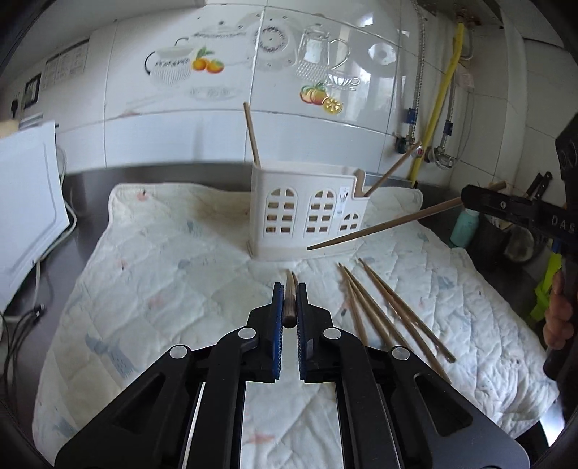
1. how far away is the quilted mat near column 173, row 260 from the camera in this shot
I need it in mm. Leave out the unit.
308
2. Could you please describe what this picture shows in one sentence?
Black grippers are working over a quilted, patterned white cloth on a kitchen counter, where several wooden sticks lie near a white slotted holder that has more sticks in it.
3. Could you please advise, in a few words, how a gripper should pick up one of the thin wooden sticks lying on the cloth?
Grip gently across its middle.
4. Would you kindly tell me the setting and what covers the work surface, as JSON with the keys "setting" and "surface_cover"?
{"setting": "kitchen counter", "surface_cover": "quilted white patterned cloth"}
